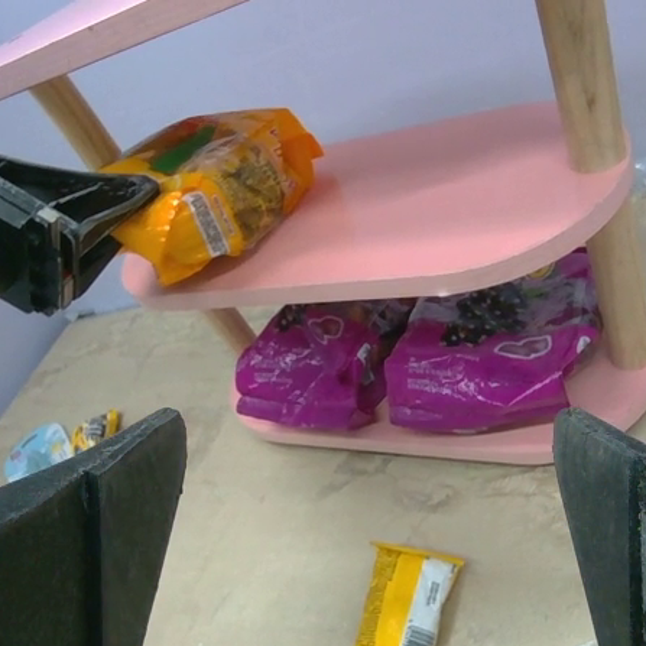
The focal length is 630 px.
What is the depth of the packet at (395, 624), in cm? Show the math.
Physical span ≈ 5.0 cm
Opposite edges: (363, 616), (437, 634)
Span in the image = √((437 − 363)² + (634 − 616)²) = 76 px
Depth = focal length × physical span / span in the image = 630 × 5.0 / 76 = 41.4 cm
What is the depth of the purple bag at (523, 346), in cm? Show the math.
Physical span ≈ 14.9 cm
Opposite edges: (387, 389), (598, 323)
Span in the image = √((598 − 387)² + (389 − 323)²) = 221 px
Depth = focal length × physical span / span in the image = 630 × 14.9 / 221 = 42.5 cm
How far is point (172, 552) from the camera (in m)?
0.538
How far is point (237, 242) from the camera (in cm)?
41.1
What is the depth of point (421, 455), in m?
0.488
